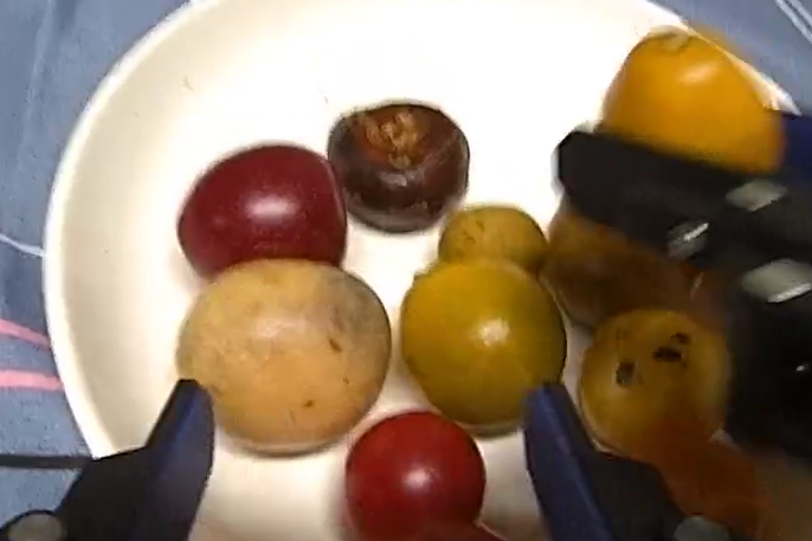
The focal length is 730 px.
Prompt: Getting the white plate at (514, 46) to the tan round fruit at (290, 346) means moving it which way on screen, right or left?
Response: Left

Prompt: Does the tan round fruit at (290, 346) measure under 3 cm across? Answer yes or no.
Response: No

Prompt: With respect to the white plate at (514, 46), does the tan round fruit at (290, 346) appear down or up in the frame?
Response: Down

